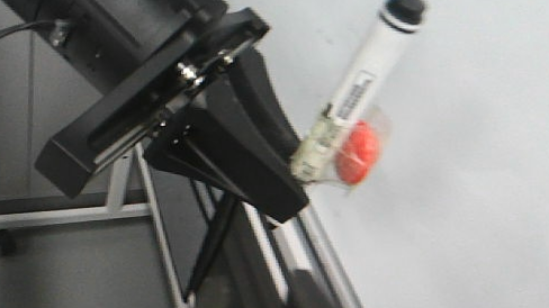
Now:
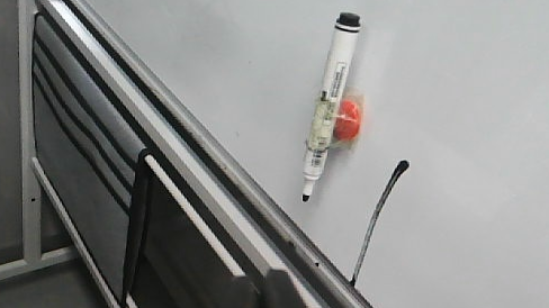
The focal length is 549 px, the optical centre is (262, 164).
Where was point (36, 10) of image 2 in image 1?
out of view
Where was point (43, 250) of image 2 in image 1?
[124, 202]
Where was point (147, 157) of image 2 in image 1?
hidden
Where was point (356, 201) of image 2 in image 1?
out of view
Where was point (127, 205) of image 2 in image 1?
[208, 217]
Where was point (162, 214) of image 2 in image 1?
[240, 238]
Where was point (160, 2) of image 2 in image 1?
[286, 41]
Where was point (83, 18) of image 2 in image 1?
hidden
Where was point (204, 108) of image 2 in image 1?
hidden
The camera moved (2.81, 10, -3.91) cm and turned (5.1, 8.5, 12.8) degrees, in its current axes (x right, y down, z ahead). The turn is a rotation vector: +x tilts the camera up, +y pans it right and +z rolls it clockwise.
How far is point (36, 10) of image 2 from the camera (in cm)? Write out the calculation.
In image 1: out of view, so can't triangulate
Depth by eye ≈ 91.1 cm
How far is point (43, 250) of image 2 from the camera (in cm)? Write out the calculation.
In image 1: (124, 202)
Lens distortion: small
With the camera's turn undone = (124, 202) rotated by (-5.1, -8.5, -12.8) degrees = (50, 295)
Shift in y = 295 - 250 = 45 px
Pixels from centre = 295 - 164 = 131 px
Depth = (focal length * move down - pixels from centre * move ahead) / shift = (549 * 10 - 131 * (-3.91)) / 45 = (5490 - (-512.21)) / 45 = 6002.21 / 45 = 133.4 cm
